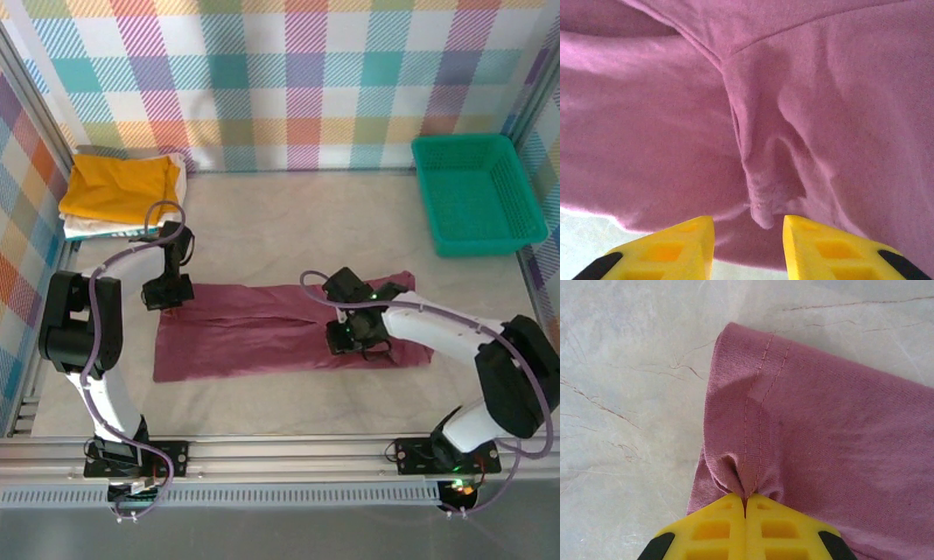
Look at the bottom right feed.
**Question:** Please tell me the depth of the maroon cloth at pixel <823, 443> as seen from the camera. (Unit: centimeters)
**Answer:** 8.9

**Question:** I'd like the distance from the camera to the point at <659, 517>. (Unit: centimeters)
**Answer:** 11.6

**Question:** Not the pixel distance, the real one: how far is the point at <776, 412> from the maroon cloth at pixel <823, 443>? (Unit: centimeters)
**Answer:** 2.2

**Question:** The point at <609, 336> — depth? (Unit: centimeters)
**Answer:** 9.2

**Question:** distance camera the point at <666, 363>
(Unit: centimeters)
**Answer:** 9.2

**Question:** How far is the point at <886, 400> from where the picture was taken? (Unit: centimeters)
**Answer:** 7.9

